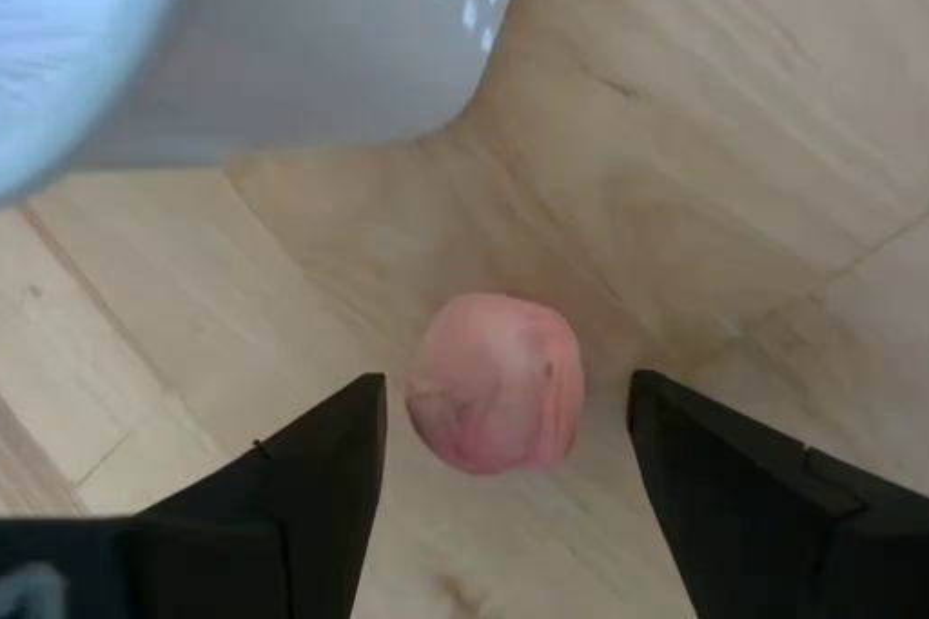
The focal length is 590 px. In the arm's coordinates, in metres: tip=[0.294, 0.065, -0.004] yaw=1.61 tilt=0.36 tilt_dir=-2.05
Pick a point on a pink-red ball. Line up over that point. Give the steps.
Pink-red ball: at (494, 398)
Where the gripper would land: (507, 395)
Offset right in the picture ≈ 0.000 m
Offset up in the picture ≈ 0.003 m
Picture right, in the arm's axes = (cos(yaw), sin(yaw)) = (cos(1.61), sin(1.61)) = (-0.039, 0.999)
Picture up, in the arm's axes = (-sin(yaw), cos(yaw)) = (-0.999, -0.039)
Move = offset right × picture right + offset up × picture up = 0.000 × (-0.039, 0.999) + 0.003 × (-0.999, -0.039) = (-0.003, 0.000) m
Goal = tip + move = (0.294, 0.065) + (-0.003, 0.000) = (0.291, 0.065) m
Distance to move = √((-0.003)² + 0.000²) = 0.003 m
Lined up to begin with (within 0.02 m)? 0.003 < 0.02, so yes
